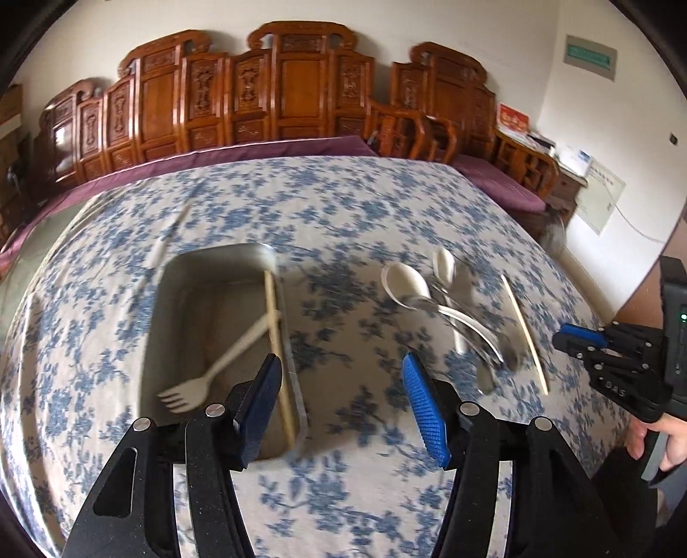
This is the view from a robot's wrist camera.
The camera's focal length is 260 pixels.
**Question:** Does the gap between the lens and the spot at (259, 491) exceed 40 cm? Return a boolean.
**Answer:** False

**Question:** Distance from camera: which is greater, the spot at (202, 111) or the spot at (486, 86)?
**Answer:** The spot at (486, 86)

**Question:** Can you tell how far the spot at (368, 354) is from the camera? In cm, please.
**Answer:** 25 cm

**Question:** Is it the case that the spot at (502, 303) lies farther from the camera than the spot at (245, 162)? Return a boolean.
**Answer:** False

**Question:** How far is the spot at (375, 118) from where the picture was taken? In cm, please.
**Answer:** 102 cm

